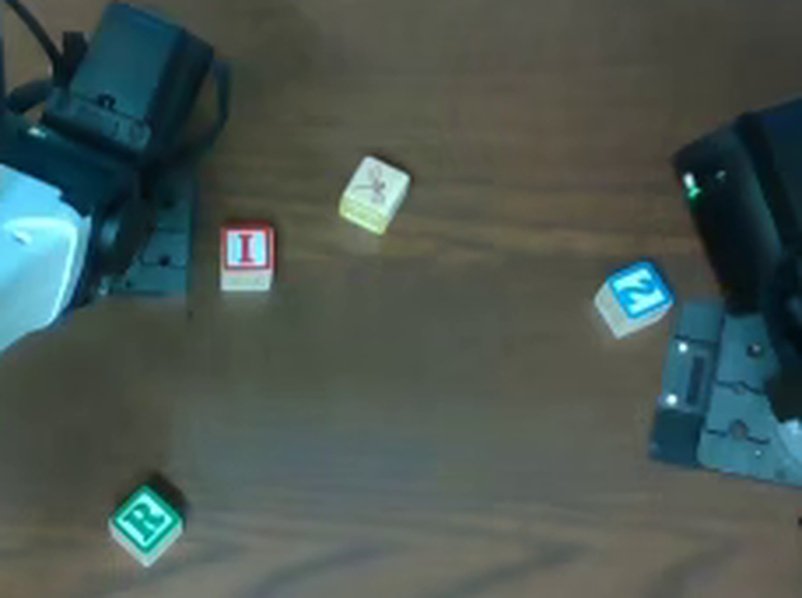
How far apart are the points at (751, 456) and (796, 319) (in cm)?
11.6
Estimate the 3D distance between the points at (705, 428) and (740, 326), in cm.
4.1
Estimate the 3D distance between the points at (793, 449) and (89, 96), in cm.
35.1
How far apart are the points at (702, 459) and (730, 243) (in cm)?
12.3
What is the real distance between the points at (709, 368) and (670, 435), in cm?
3.1
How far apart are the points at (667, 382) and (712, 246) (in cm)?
12.1
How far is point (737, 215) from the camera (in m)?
0.52
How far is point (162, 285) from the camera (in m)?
0.84
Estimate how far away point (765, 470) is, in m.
0.61
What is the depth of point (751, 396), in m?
0.61
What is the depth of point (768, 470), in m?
0.61
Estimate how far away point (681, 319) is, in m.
0.64
